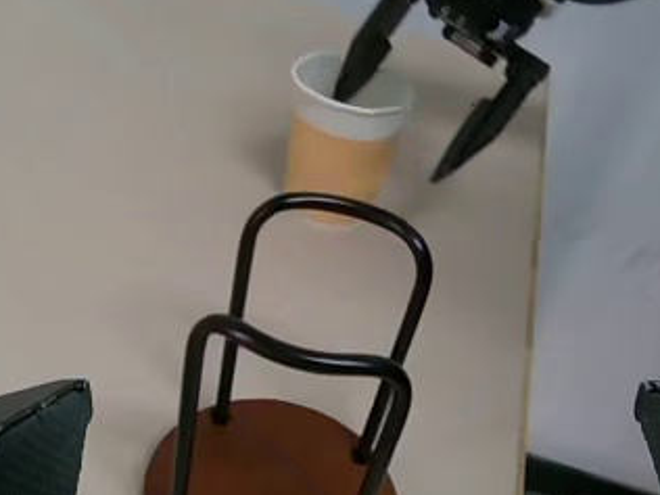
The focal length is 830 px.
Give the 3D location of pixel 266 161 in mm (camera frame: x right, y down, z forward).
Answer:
(-41, -54, 537)

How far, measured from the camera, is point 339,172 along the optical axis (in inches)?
19.15

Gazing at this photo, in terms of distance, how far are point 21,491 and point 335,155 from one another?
1.354ft

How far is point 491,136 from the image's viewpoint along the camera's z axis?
47.3 cm

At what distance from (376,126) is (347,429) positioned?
0.189 meters

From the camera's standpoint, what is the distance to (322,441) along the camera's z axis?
1.136ft

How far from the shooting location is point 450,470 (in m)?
0.360

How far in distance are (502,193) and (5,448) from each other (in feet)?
1.669

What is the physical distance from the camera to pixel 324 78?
0.512m

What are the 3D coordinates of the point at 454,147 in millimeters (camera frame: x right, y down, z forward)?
(69, -55, 474)

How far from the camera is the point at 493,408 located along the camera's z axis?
0.397m

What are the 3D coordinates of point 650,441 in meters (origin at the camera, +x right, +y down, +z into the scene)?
(0.040, 0.025, 0.104)

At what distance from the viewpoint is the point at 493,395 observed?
0.404 meters

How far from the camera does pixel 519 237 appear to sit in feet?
1.708

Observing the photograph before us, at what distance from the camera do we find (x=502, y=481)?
0.362m
